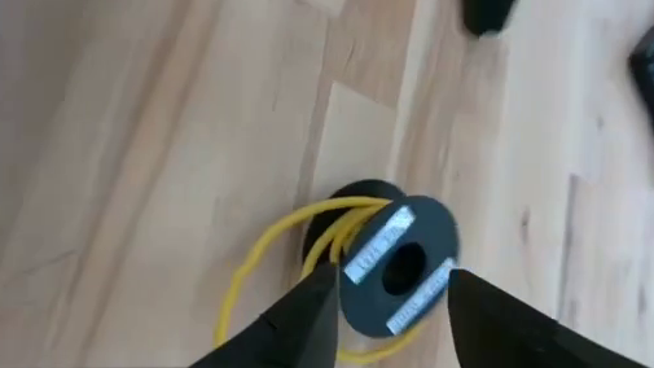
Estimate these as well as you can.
How far is the fingertip position from the small black spool at x=402, y=255? Answer in inches. Number only.
3.1
